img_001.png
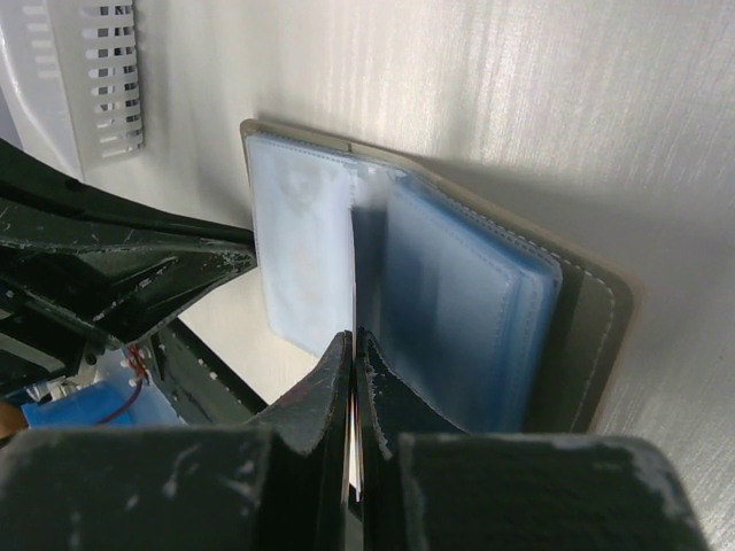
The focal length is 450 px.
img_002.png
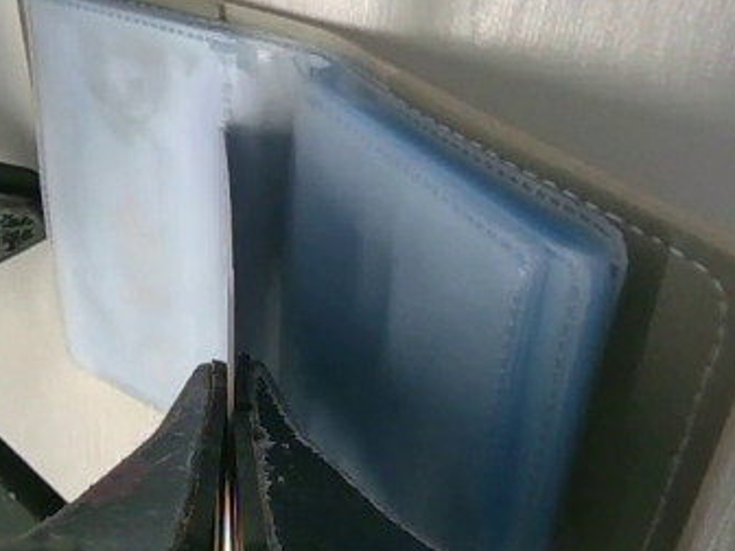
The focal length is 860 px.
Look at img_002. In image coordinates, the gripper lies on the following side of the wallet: left.
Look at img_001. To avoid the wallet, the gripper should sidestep left.
